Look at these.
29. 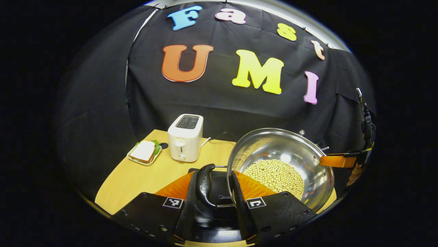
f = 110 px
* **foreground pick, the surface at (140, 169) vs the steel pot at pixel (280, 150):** steel pot at pixel (280, 150)
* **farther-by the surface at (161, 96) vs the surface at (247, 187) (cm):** 50.3
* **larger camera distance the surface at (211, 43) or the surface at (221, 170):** surface at (211, 43)
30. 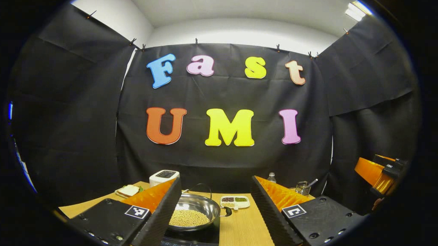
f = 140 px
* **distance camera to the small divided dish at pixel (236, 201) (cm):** 62.3
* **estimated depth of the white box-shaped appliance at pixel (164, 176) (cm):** 62.8
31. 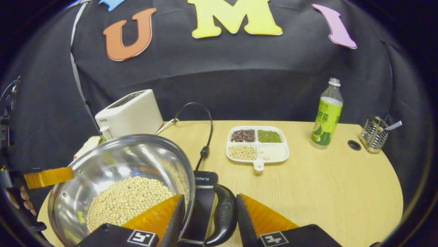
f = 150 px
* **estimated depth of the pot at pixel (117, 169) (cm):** 22.0
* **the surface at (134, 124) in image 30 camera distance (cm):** 90.7
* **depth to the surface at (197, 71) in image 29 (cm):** 57.5
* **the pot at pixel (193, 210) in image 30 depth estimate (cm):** 45.2
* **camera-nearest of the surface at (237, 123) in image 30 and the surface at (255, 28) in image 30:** surface at (237, 123) in image 30
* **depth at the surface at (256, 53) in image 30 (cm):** 108.3
